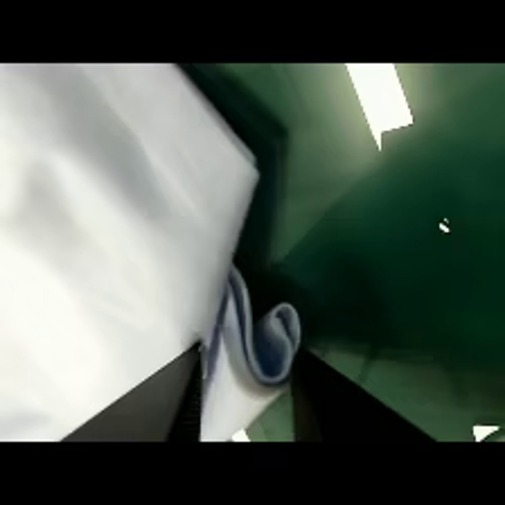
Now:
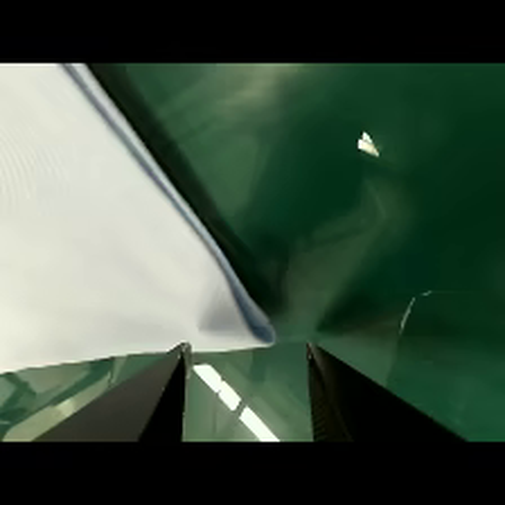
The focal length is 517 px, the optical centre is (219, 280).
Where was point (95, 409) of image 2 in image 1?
on the gripper
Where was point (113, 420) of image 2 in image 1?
on the gripper
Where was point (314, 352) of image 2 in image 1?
on the gripper
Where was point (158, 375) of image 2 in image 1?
on the gripper
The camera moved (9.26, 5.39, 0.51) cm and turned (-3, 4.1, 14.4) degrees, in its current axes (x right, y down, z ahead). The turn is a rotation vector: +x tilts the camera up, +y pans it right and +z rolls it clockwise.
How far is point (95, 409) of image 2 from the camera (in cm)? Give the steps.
Same point in image 1: it moves with the camera, so can't triangulate
Depth ≈ 11.8 cm
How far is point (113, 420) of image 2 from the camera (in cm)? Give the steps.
Same point in image 1: it moves with the camera, so can't triangulate
Depth ≈ 11.3 cm
